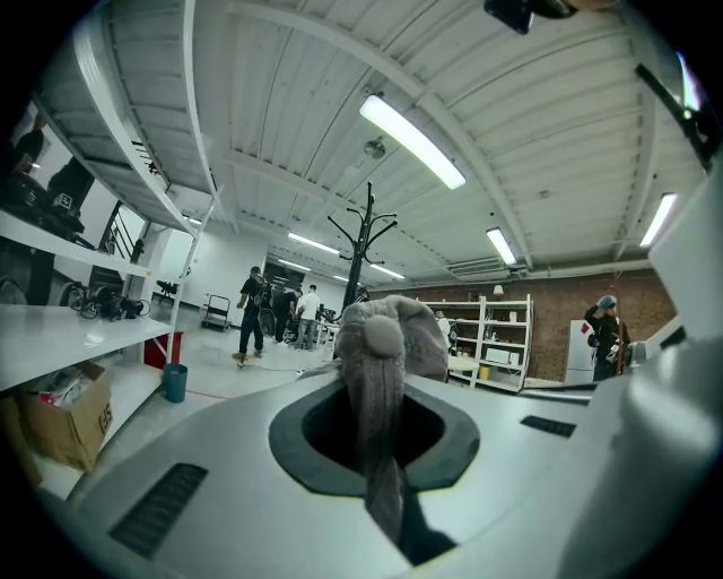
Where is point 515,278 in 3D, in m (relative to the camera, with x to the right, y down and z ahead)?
(3.368, -0.247, 3.012)

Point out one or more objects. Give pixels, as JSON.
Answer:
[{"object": "cap", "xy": [382, 339]}]

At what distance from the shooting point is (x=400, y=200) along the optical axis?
91.11 inches

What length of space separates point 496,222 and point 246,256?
17.344 ft

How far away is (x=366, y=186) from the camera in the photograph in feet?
7.093

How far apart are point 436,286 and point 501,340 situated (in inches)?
88.04

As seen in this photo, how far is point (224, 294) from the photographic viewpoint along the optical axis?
3520 mm

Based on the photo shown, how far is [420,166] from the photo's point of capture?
1.647 metres

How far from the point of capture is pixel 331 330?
134.36 inches

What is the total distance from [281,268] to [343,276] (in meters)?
1.804

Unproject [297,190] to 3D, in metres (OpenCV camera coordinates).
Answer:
(-0.956, -1.445, 2.167)

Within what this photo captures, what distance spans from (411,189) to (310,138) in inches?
55.69

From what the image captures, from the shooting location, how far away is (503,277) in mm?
3248

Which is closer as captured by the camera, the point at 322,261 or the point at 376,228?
the point at 376,228

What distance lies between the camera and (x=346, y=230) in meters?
3.479

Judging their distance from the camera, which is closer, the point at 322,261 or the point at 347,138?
the point at 347,138

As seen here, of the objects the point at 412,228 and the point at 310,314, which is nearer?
the point at 412,228

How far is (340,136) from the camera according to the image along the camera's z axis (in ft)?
4.727
